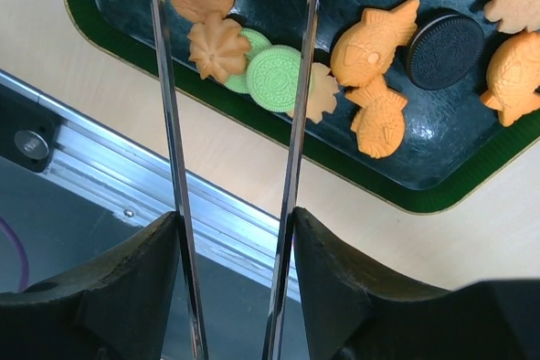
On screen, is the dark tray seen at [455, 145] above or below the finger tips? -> In the picture, the dark tray seen at [455, 145] is above the finger tips.
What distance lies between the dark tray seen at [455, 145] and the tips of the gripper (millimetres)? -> I'd put it at 204 millimeters.
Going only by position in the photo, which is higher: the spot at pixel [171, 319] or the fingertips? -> In the photo, the fingertips appear higher than the spot at pixel [171, 319].
